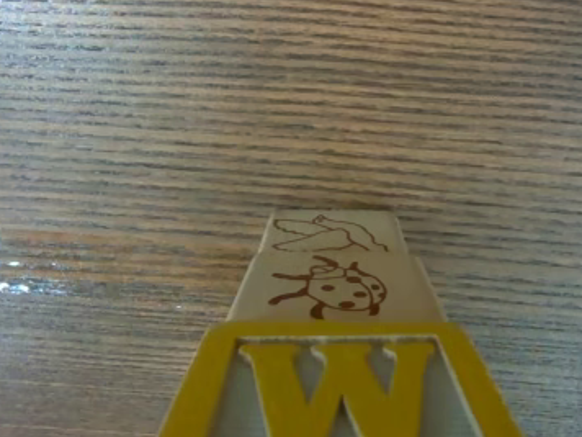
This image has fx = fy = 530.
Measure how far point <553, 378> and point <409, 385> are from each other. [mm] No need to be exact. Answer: 92
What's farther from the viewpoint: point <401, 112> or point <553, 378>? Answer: point <553, 378>
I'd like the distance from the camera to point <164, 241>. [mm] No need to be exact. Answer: 131
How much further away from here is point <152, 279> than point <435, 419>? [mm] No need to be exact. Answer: 73
